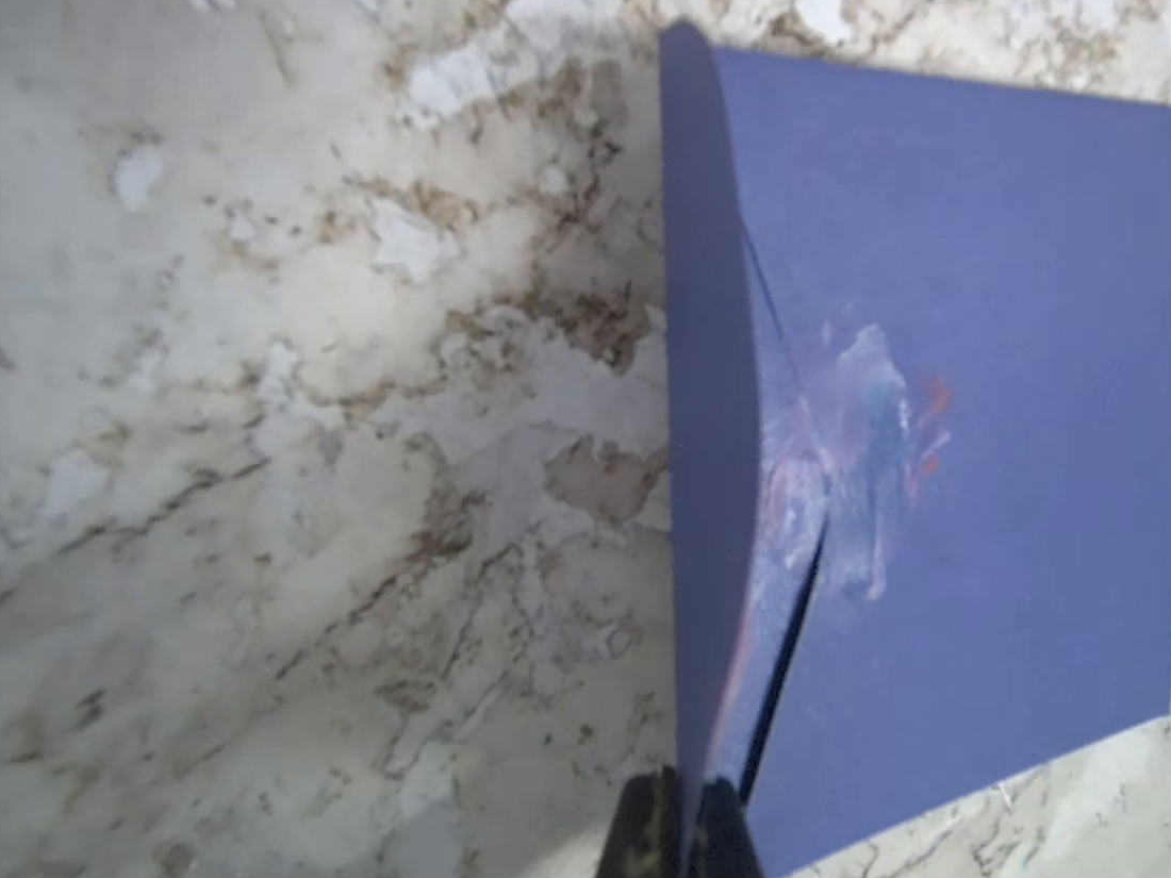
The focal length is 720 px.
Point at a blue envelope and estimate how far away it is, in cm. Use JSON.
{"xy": [937, 251], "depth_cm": 11.1}
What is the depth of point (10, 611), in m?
0.08
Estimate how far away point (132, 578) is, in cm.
8.5
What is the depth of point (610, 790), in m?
0.11
